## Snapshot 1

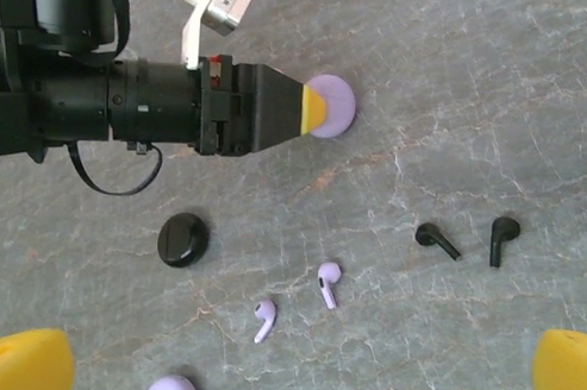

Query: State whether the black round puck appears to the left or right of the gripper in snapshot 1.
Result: left
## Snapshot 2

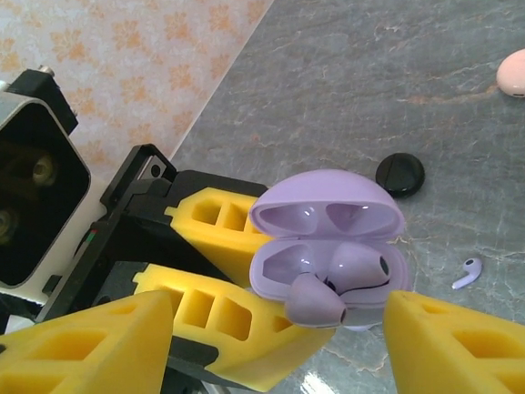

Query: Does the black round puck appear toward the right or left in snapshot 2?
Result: right
